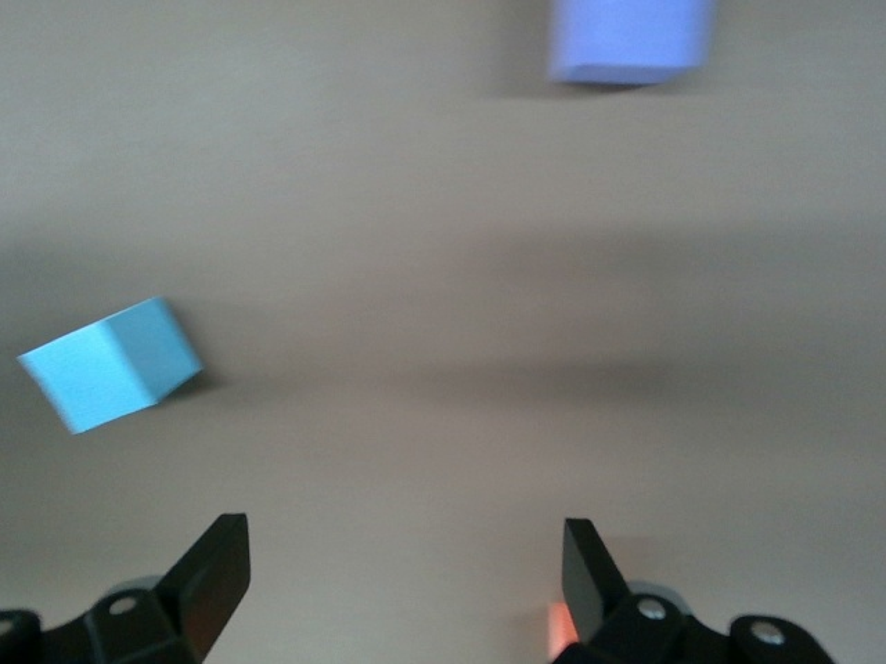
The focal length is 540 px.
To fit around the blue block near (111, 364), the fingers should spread 59 millimetres.
